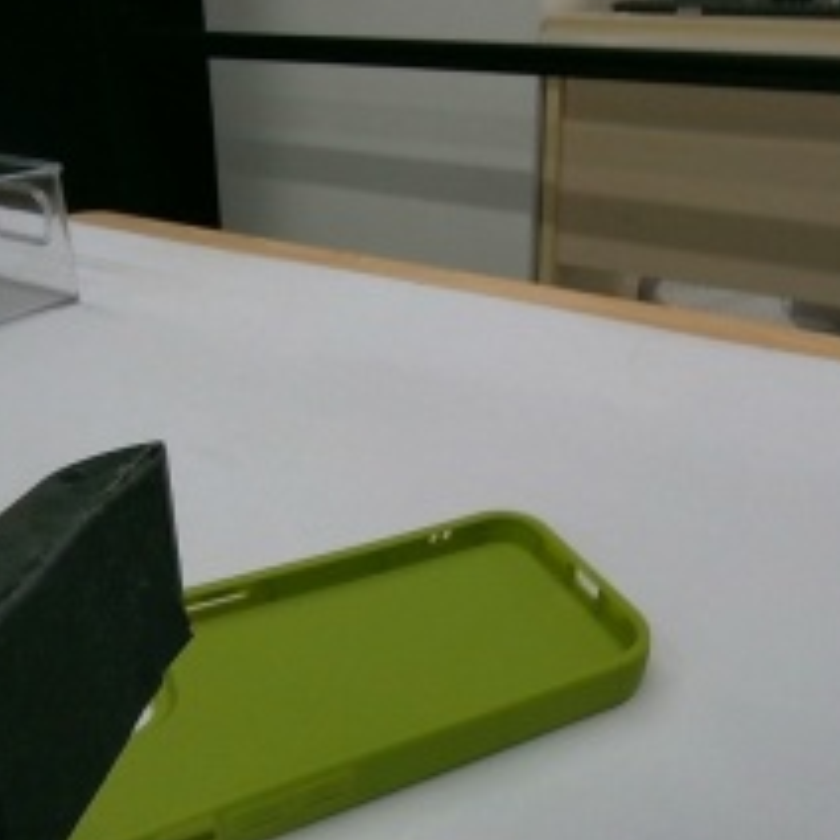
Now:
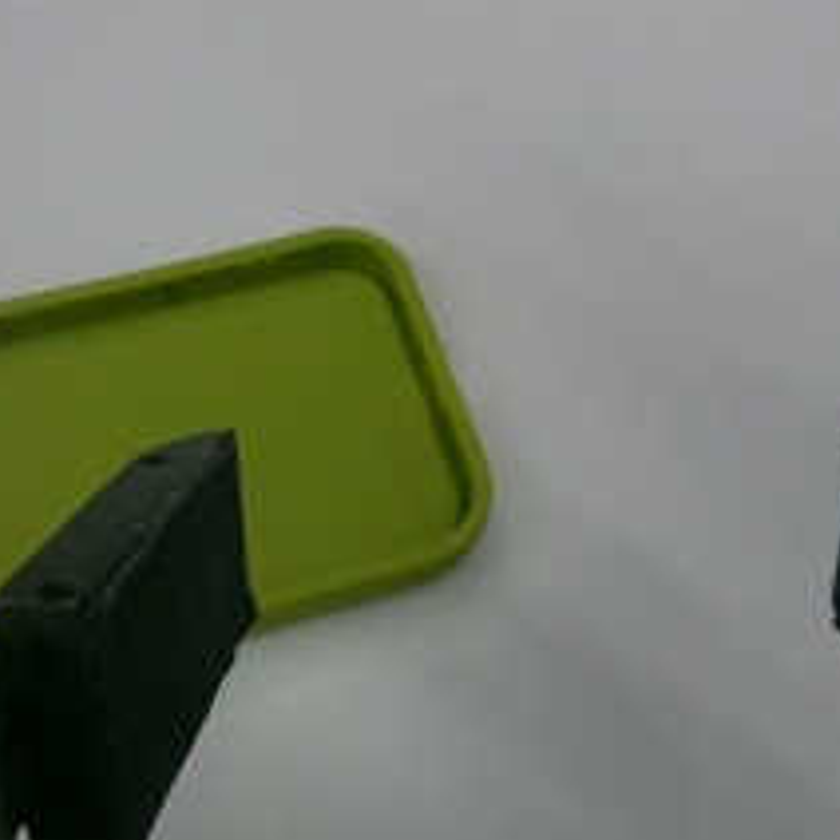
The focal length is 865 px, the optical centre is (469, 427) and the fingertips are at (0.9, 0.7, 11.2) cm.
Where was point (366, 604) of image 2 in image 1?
[568, 728]
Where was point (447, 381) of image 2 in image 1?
[592, 580]
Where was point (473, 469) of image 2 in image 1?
[631, 619]
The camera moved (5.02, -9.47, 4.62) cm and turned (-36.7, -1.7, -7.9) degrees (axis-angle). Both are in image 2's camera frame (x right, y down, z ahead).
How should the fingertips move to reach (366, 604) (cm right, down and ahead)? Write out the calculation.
In image 1: (568, 728)
Lens distortion: small
Without the rotation = (568, 728) rotated by (36.7, 1.7, 7.9) degrees = (591, 169)
Parallax in y = 169 - 604 = -435 px
Pixels from centre = 169 - 427 = -258 px
Depth = (focal length × move down - pixels from centre × move ahead) / parallax = (865 × (-9.47) - (-258) × 4.62) / (-435) = (-8191.55 - (-1191.96)) / (-435) = -6999.59 / (-435) = 16.1 cm
Right of the camera = (x - centre x) × depth / focal length = (366 - 469) × 16.1 / 865 = -1.9 cm
Down from the camera = (y - centre y) × depth / focal length = (604 - 427) × 16.1 / 865 = 3.3 cm
From the fingertips = (right, down, depth) - fingertips = (-1.9, 3.3, 16.1) - (0.9, 0.7, 11.2) = (-2.8, 2.6, 4.9) cm
Between the fingers? no
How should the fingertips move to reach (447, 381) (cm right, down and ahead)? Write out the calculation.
In image 1: (592, 580)
Lens distortion: small
Without the rotation = (592, 580) rotated by (36.7, 1.7, 7.9) degrees = (650, 14)
Parallax in y = 14 - 381 = -367 px
Pixels from centre = 14 - 427 = -413 px
Depth = (focal length × move down - pixels from centre × move ahead) / parallax = (865 × (-9.47) - (-413) × 4.62) / (-367) = (-8191.55 - (-1908.06)) / (-367) = -6283.49 / (-367) = 17.1 cm
Right of the camera = (x - centre x) × depth / focal length = (447 - 469) × 17.1 / 865 = -0.4 cm
Down from the camera = (y - centre y) × depth / focal length = (381 - 427) × 17.1 / 865 = -0.9 cm
From the fingertips = (right, down, depth) - fingertips = (-0.4, -0.9, 17.1) - (0.9, 0.7, 11.2) = (-1.3, -1.6, 5.9) cm
Between the fingers? no
